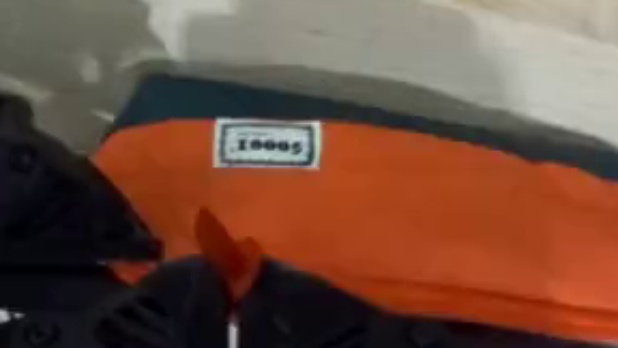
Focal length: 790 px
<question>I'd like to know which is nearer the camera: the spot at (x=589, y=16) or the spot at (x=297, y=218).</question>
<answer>spot at (x=297, y=218)</answer>
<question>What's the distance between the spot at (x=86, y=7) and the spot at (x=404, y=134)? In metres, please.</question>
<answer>0.127</answer>
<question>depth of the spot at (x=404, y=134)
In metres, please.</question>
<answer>0.284</answer>
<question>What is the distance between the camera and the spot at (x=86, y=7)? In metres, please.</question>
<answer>0.293</answer>
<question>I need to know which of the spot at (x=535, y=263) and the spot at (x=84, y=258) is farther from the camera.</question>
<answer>spot at (x=535, y=263)</answer>
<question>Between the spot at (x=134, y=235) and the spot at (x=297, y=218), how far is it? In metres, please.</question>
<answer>0.056</answer>
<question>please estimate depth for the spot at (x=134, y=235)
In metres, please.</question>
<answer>0.227</answer>
